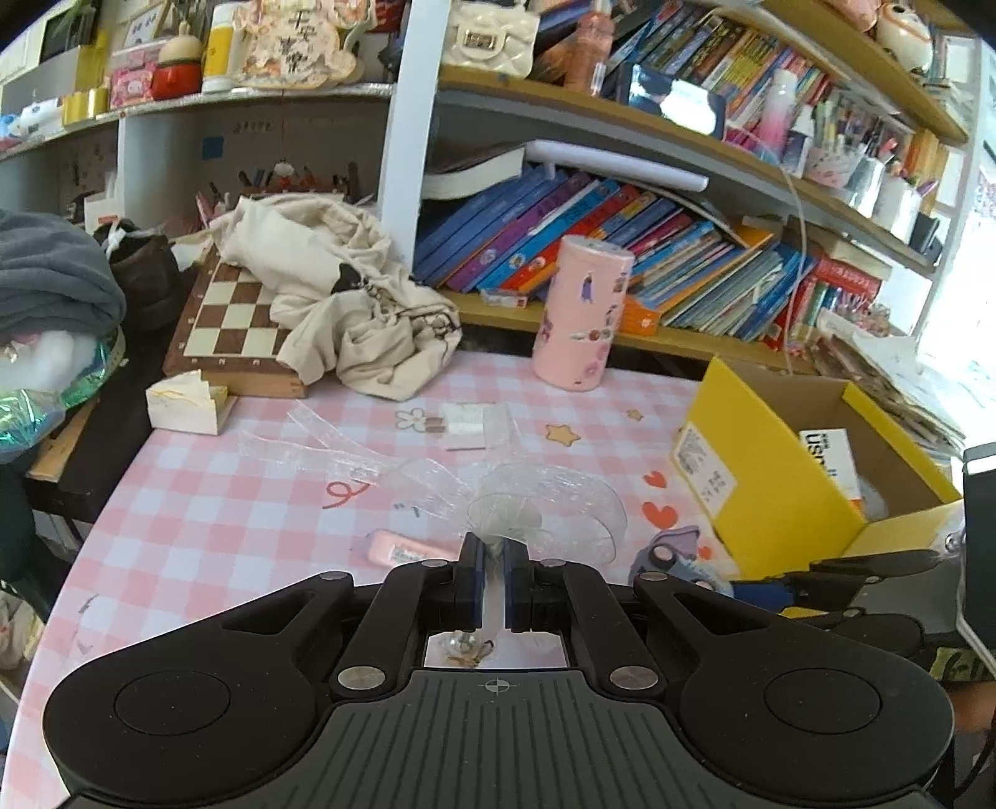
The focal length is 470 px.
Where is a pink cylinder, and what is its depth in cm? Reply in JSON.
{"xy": [586, 296], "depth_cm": 46.4}
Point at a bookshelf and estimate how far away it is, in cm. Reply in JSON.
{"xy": [669, 341], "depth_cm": 62.3}
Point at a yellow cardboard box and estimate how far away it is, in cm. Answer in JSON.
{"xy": [772, 504], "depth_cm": 31.1}
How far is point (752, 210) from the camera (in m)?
0.679
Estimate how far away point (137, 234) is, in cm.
35.4
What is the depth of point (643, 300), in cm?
62.3
